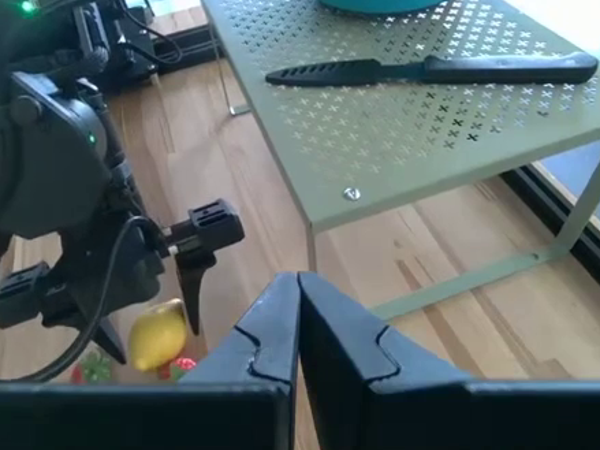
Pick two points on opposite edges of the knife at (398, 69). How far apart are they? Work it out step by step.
True size ≈ 21.2 cm
Edges: (273, 71), (596, 67)
Size in the image = √((596 - 273)² + (71 - 67)²) = 323 px
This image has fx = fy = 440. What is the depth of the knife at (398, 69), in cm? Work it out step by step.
Distance = focal length × true size / size in the image = 440 × 21.2 / 323 = 28.9 cm
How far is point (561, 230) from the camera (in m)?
0.370
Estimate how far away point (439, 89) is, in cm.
30.2
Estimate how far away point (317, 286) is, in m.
0.093
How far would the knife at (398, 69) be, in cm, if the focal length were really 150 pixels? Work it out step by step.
Distance = focal length × true size / size in the image = 150 × 21.2 / 323 = 9.8 cm
